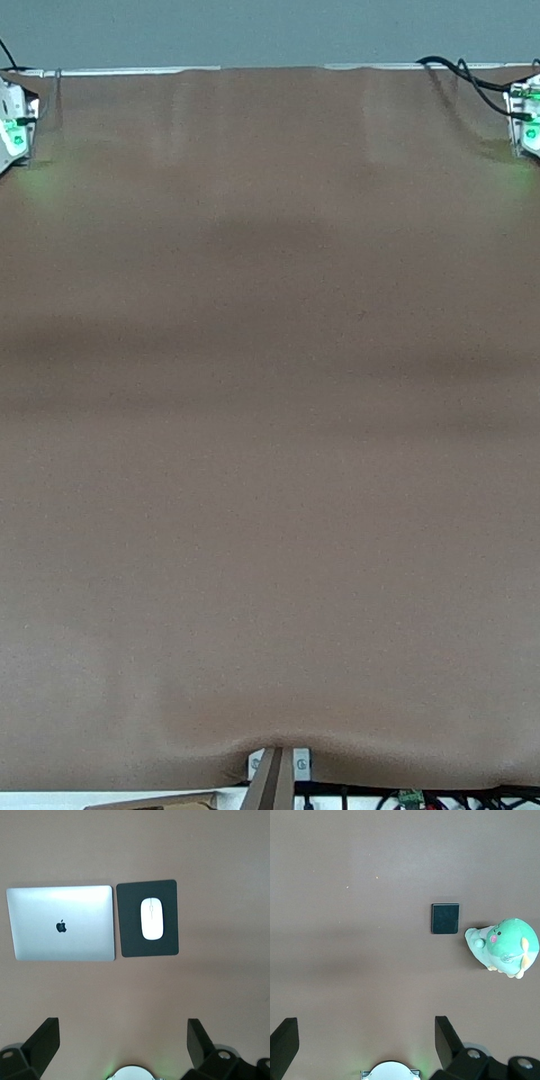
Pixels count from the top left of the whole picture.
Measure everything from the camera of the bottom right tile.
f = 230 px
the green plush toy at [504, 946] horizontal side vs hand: Right
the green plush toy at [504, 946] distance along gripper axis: 326 millimetres
